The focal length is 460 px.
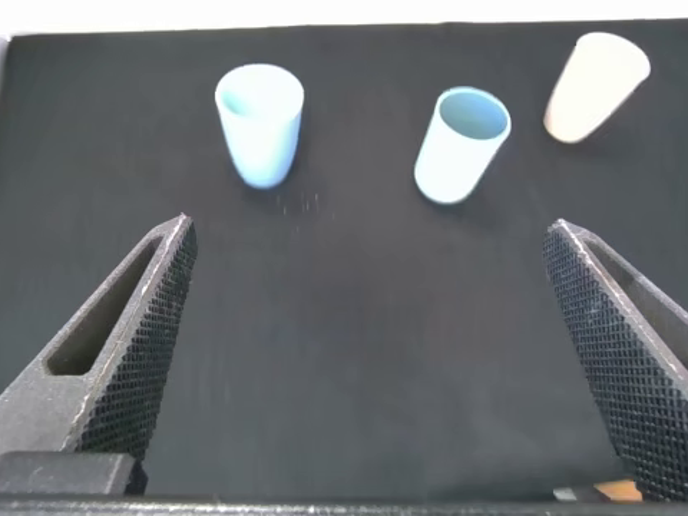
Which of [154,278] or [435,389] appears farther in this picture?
[435,389]

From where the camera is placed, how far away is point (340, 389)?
1.261 ft

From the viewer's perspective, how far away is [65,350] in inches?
3.18

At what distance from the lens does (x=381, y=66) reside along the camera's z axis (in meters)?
0.597

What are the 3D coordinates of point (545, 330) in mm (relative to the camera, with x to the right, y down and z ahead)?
(185, 67, 432)

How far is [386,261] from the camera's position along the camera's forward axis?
45.3 centimetres

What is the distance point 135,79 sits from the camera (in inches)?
21.79

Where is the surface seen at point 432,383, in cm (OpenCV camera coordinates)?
(7.4, 10.6, 39.5)

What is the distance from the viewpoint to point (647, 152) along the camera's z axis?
570 millimetres

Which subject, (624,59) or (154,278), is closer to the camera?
(154,278)

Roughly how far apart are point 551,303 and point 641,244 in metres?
0.137

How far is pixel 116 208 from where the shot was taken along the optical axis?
0.456 meters

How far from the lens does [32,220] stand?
1.442 feet

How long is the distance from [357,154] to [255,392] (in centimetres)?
28.3

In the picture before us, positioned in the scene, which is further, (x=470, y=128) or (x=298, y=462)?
(x=470, y=128)

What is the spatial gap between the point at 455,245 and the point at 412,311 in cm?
9.0

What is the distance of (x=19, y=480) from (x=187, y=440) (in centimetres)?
32.1

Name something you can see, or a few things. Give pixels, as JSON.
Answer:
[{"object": "blue cup", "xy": [260, 122]}]
